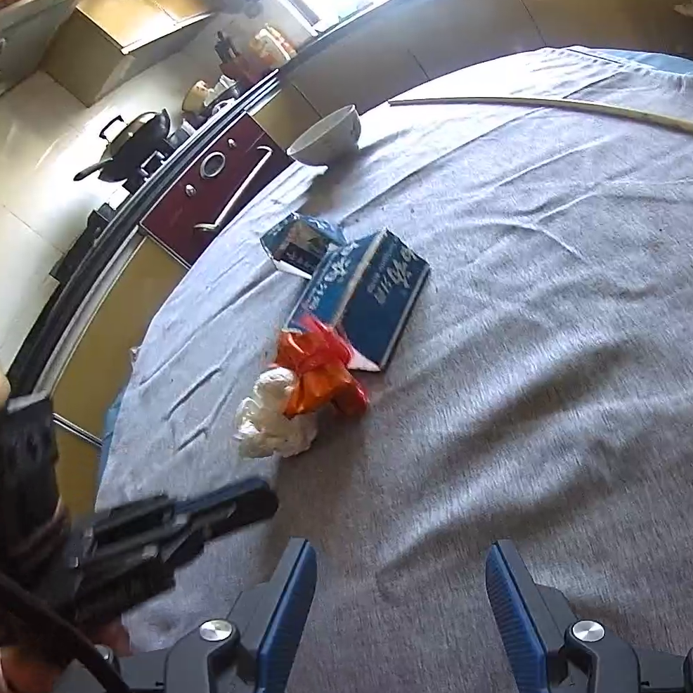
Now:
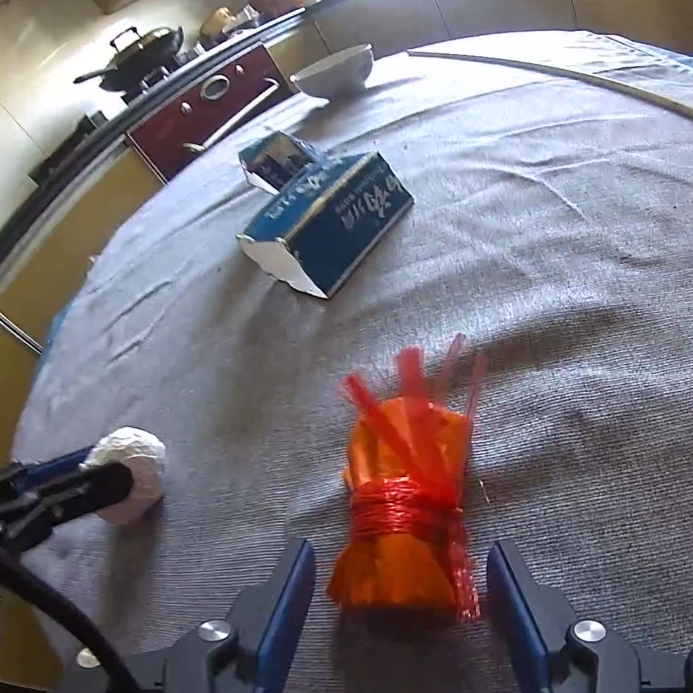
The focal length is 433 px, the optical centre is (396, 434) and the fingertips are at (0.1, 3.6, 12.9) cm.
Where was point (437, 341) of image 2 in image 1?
[477, 400]
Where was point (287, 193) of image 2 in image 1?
[318, 282]
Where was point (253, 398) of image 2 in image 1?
[328, 469]
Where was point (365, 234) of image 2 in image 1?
[397, 306]
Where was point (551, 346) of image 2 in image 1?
[572, 389]
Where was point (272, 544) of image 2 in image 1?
[366, 591]
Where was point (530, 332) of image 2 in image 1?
[553, 379]
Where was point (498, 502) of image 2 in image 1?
[548, 528]
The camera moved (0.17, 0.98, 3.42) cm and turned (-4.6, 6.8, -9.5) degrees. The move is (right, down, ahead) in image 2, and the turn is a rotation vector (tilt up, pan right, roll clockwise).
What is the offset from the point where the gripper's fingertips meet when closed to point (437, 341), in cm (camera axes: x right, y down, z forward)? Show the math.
In image 1: (477, 400)
Lens distortion: small
With the camera's turn undone = (477, 400) rotated by (4.6, -6.8, 9.5) degrees = (433, 375)
Disparity in y = 375 - 341 = 34 px
Pixels from centre = 375 - 434 = -59 px
Depth = (focal length × move down - pixels from centre × move ahead) / disparity = (433 × 0.98 - (-59) × 3.42) / 34 = (424.34 - (-201.78)) / 34 = 626.12 / 34 = 18.4 cm
Right of the camera = (x - centre x) × depth / focal length = (437 - 396) × 18.4 / 433 = 1.7 cm
Down from the camera = (y - centre y) × depth / focal length = (341 - 434) × 18.4 / 433 = -4.0 cm
From the fingertips = (right, down, depth) - fingertips = (1.7, -4.0, 18.4) - (0.1, 3.6, 12.9) = (1.6, -7.6, 5.5) cm
Between the fingers? no
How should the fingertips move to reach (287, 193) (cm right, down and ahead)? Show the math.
In image 1: (318, 282)
Lens distortion: too large to triangulate
Estimated depth ≈ 22.4 cm
Right of the camera ≈ -6.5 cm
Down from the camera ≈ -14.4 cm
From the fingertips = (right, down, depth) - fingertips = (-6.5, -14.4, 22.4) - (0.1, 3.6, 12.9) = (-6.6, -18.0, 9.5) cm
Between the fingers? no
